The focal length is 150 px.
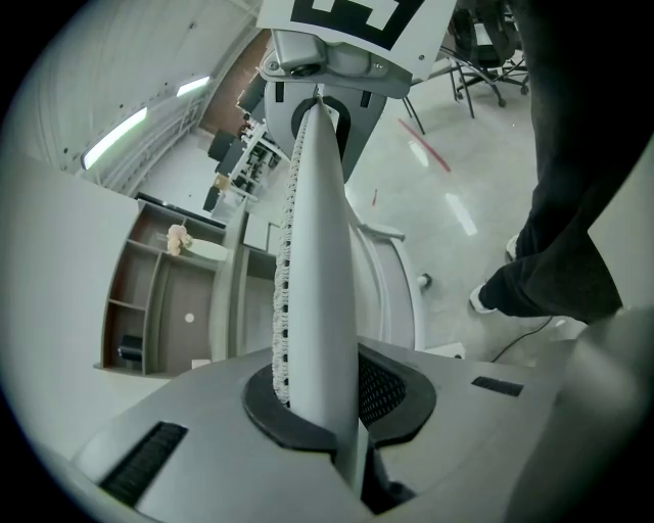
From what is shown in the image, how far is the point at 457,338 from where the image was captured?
1.777ft

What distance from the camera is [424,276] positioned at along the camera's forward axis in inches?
26.88

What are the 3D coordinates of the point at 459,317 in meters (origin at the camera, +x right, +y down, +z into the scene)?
(0.595, 0.253, 0.564)

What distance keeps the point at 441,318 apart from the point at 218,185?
11.438ft

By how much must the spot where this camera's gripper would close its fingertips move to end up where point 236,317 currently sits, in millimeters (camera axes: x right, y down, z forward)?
(-382, 169, 439)

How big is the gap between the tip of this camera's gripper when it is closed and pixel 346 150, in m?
0.152

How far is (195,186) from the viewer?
107.02 inches

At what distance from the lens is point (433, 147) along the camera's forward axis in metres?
0.805

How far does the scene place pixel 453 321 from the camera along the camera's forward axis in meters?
0.577

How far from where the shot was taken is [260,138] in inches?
69.78

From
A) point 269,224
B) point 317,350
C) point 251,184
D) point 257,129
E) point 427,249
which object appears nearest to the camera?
point 317,350

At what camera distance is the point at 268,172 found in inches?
124.52

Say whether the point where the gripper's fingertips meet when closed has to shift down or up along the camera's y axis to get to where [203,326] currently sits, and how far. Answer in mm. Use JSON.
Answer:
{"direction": "down", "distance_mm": 319}

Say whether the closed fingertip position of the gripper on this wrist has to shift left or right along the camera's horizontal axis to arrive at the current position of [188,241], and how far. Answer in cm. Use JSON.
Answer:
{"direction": "left", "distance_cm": 59.5}

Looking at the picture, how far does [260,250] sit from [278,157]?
3.020 m

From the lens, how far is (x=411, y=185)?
34.38 inches

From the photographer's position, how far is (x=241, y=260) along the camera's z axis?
2.130 ft

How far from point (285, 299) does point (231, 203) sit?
4352mm

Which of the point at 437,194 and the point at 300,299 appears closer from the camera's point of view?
the point at 300,299

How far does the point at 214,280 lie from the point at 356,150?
1032mm

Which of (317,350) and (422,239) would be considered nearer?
(317,350)

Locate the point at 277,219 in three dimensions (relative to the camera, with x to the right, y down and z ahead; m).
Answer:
(-0.728, -0.605, 2.054)

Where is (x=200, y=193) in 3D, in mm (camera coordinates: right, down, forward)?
(-2988, -1599, 2798)

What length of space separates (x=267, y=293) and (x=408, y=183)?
1261mm

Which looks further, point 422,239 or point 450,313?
point 422,239

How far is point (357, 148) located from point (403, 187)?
3.283 feet

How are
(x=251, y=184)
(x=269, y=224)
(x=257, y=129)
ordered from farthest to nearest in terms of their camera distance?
(x=251, y=184)
(x=257, y=129)
(x=269, y=224)
